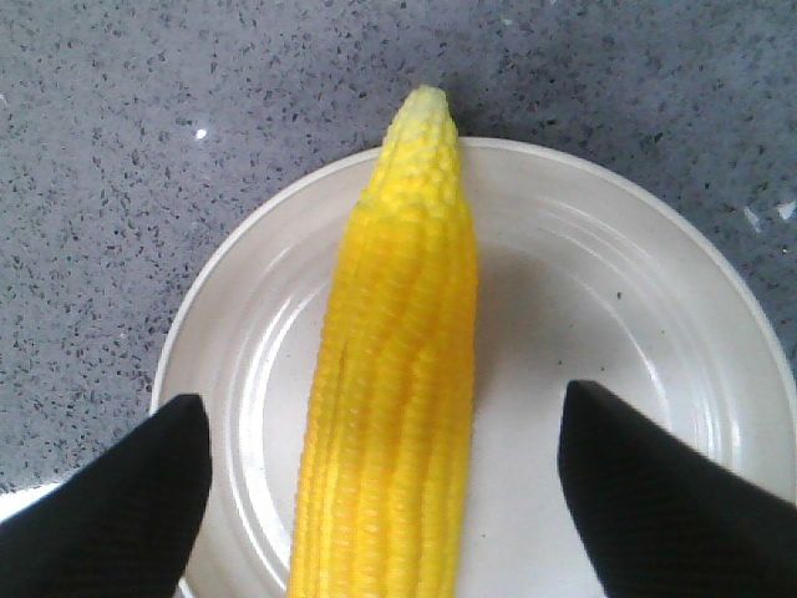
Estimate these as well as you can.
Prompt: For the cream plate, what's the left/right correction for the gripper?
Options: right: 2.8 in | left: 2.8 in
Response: right: 2.8 in

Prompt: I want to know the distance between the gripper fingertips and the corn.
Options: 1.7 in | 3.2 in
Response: 1.7 in

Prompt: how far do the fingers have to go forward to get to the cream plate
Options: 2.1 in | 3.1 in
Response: 3.1 in

